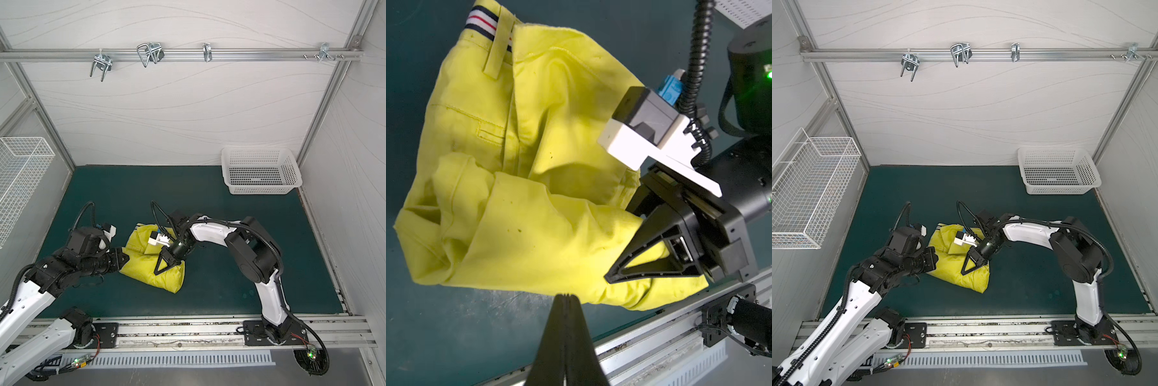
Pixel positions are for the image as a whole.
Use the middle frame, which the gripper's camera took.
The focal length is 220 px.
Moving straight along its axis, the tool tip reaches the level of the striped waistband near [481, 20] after 13.2cm.
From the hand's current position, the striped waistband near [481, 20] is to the left.
